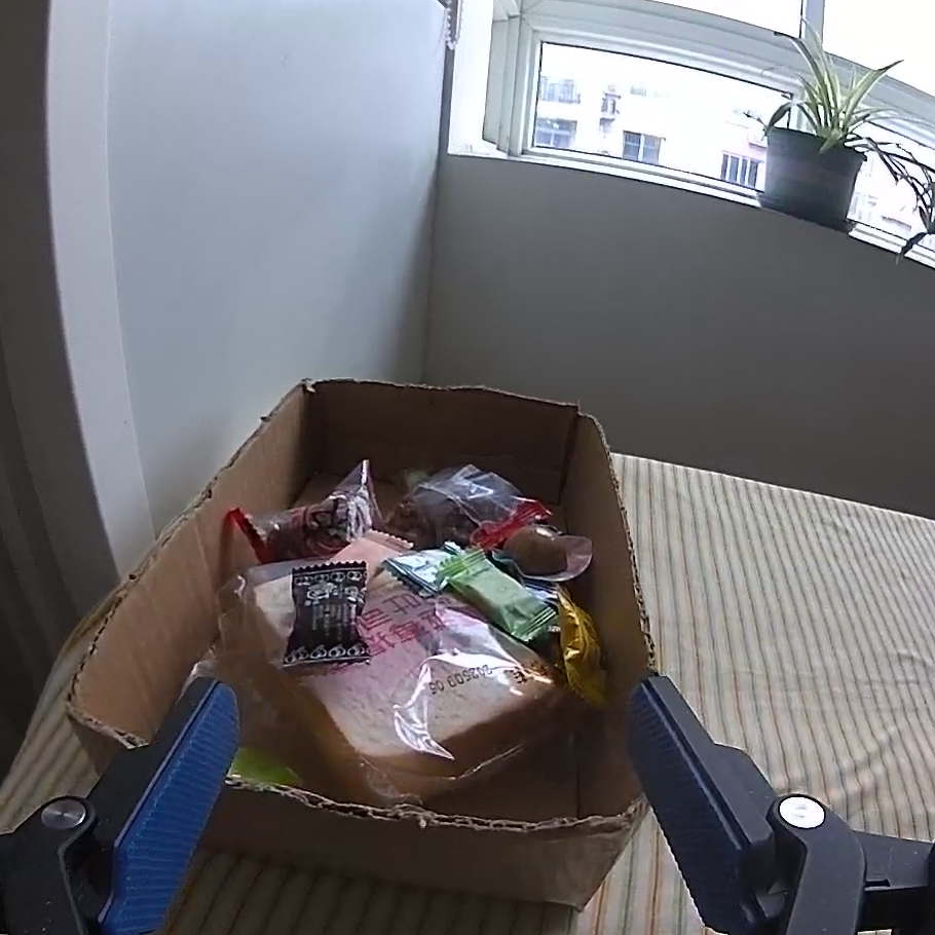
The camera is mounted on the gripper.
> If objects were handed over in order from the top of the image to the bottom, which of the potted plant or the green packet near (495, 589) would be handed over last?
the green packet
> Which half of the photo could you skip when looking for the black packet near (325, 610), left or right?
right
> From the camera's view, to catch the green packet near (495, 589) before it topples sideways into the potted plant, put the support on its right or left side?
right
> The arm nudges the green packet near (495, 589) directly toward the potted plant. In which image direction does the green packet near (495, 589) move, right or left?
right
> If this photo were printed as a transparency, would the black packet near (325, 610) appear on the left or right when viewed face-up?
left
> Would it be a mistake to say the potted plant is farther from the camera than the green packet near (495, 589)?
no
